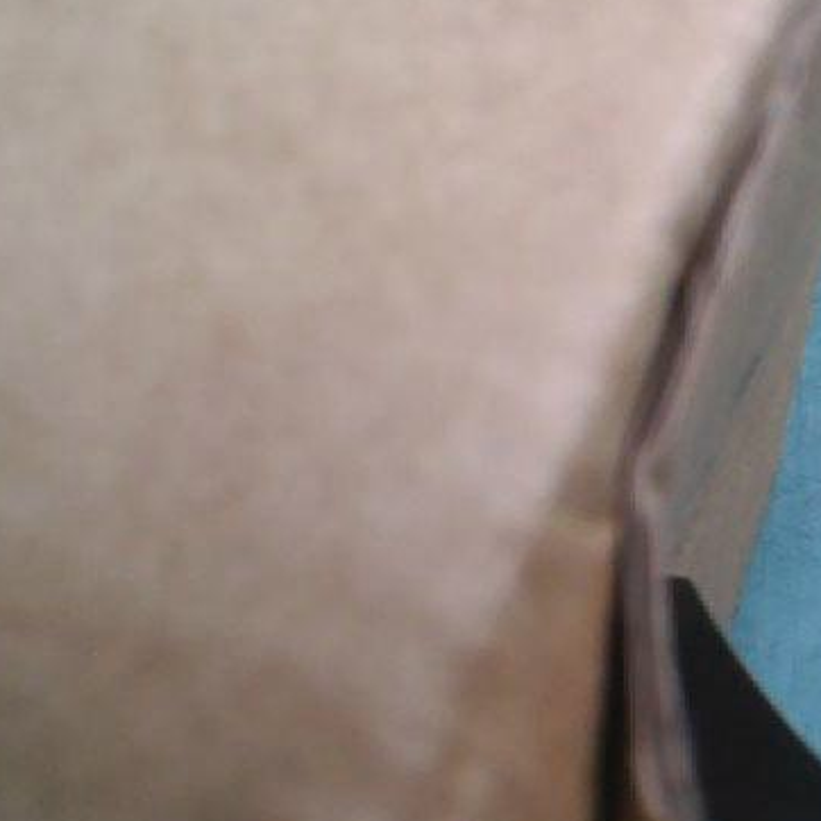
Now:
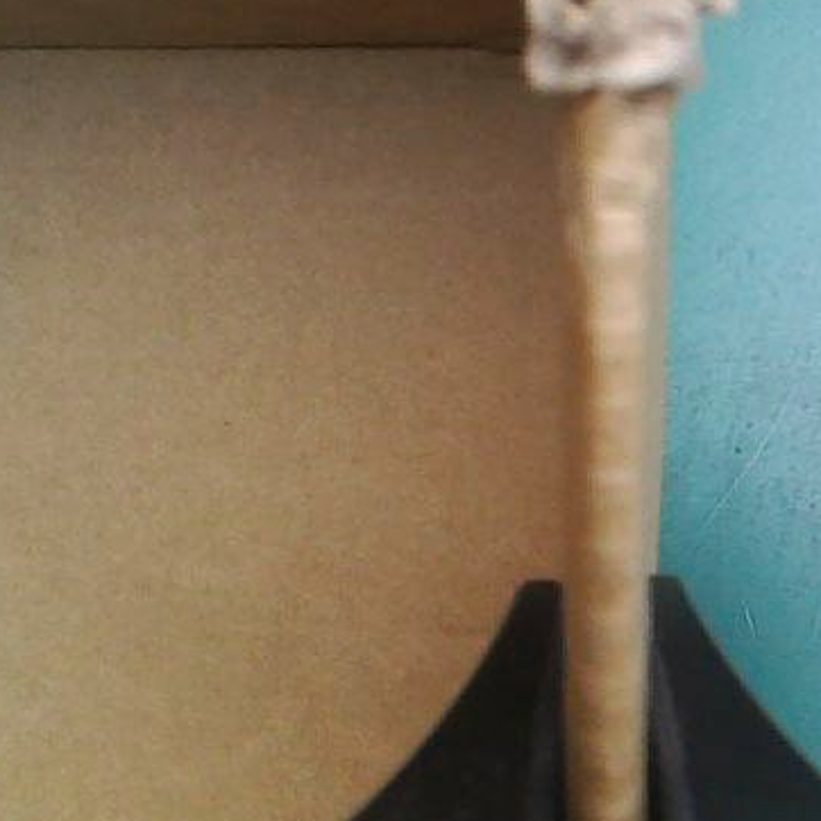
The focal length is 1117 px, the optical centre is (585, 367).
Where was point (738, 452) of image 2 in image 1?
out of view
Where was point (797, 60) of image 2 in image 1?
out of view
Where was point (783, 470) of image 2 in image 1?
out of view
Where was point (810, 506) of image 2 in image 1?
out of view
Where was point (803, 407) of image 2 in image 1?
out of view
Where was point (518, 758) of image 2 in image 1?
on the gripper
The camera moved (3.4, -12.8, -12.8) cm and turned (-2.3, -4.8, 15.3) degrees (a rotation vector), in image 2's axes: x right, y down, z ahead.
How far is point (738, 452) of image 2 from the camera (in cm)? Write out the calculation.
Match in image 1: out of view, so can't triangulate
Depth by eye: about 38.3 cm
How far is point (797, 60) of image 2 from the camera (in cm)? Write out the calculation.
Match in image 1: out of view, so can't triangulate
Depth by eye: about 41.3 cm
